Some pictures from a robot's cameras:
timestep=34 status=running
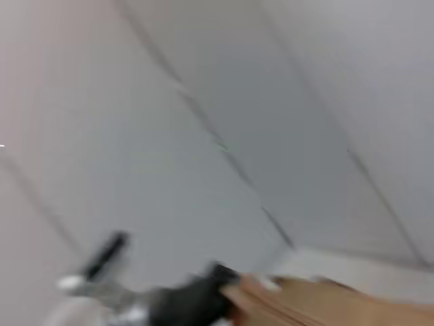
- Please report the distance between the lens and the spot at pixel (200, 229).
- Roughly 94.5 cm from the viewpoint.
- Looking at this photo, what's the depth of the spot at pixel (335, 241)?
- 82.7 cm or so.
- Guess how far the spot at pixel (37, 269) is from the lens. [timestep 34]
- Estimated at 82.0 cm.
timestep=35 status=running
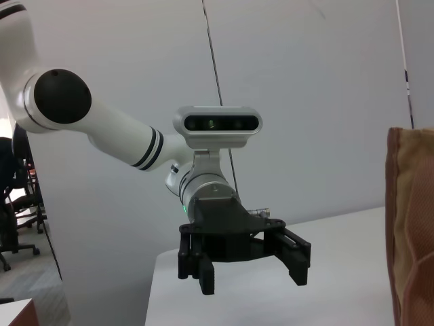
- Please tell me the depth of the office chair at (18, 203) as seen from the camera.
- 362.8 cm.
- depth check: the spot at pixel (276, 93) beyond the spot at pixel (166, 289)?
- yes
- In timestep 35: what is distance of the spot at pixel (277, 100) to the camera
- Close to 85.8 cm.
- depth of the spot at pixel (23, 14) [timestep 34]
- That's 83.2 cm.
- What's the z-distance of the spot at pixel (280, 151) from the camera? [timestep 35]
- 87.2 cm, roughly.
